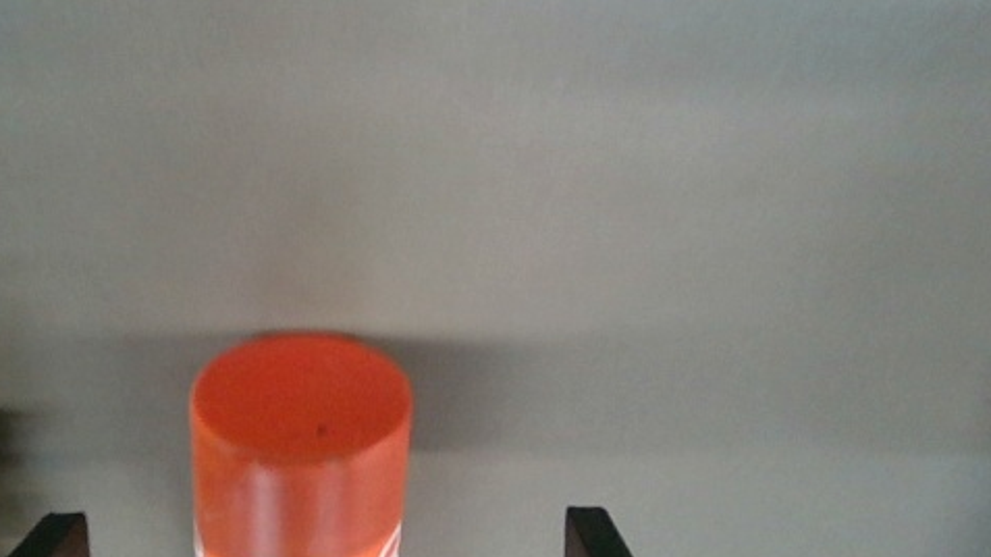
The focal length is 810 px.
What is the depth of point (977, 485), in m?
0.22
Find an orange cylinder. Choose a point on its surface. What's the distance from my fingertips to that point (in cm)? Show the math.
Where the fingertips would meet: at (332, 527), depth ≈ 16.4 cm
Orange cylinder: at (300, 416), depth ≈ 15.9 cm
Forward = object depth − fingertip depth = 15.9 − 16.4 = -0.5 cm
Right of the fingertips ≈ -0.6 cm
Down from the fingertips ≈ -2.4 cm
Total distance = √(forward² + right² + down²) = √((-0.5)² + (-0.6)² + (-2.4)²) = 2.5 cm
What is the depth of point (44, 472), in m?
0.20
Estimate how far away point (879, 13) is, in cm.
16.4
